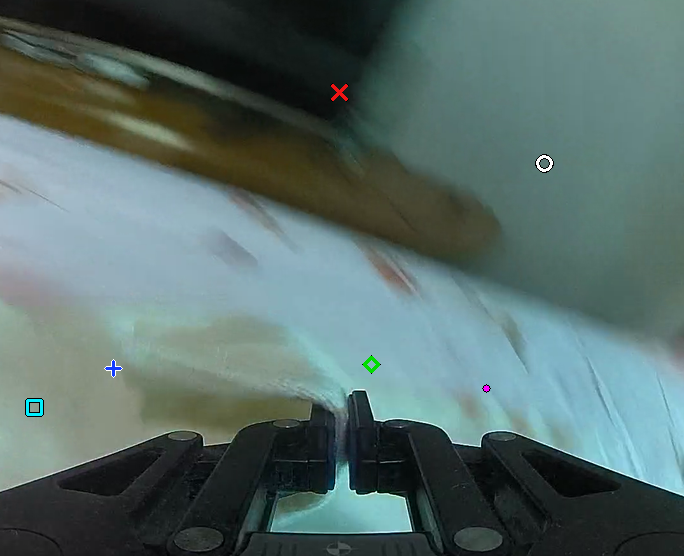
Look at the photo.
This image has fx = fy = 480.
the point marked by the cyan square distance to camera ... 0.178 metres
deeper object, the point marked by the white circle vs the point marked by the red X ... the point marked by the white circle
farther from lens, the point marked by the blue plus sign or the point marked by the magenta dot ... the point marked by the magenta dot
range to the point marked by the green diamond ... 0.334 metres
